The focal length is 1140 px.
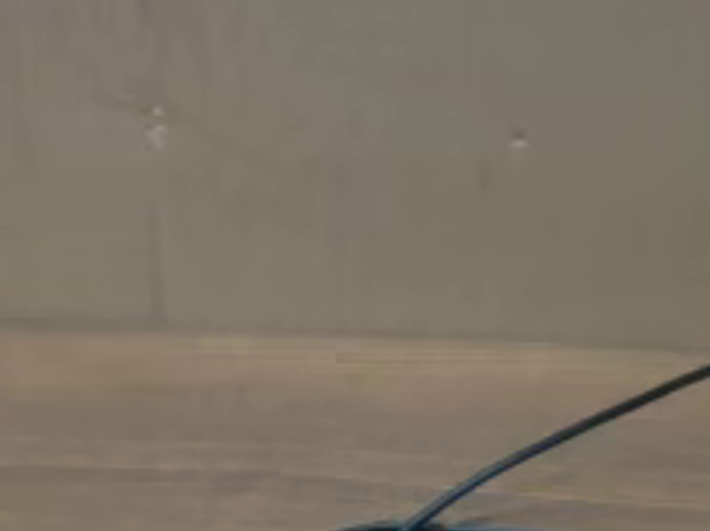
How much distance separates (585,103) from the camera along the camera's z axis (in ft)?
1.94

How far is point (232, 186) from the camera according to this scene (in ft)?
2.05

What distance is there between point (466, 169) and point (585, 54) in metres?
0.08

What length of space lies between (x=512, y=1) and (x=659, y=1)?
72 mm

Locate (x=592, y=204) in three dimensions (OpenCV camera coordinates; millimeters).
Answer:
(127, -32, 607)

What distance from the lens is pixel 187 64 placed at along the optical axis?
1.992 ft

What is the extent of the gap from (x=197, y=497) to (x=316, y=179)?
0.675ft

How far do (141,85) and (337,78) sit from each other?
104 millimetres

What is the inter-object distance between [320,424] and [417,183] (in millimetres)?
148

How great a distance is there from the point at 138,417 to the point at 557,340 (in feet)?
0.77

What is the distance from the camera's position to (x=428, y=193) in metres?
0.61

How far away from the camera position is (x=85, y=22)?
606 mm

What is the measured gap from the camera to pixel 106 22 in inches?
23.82

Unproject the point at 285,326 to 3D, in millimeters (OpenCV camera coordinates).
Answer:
(-39, 36, 647)

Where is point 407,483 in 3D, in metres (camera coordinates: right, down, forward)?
(0.023, 0.096, 0.493)

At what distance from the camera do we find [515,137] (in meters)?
0.60

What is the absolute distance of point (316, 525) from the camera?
0.46 meters

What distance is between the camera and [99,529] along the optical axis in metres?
0.46
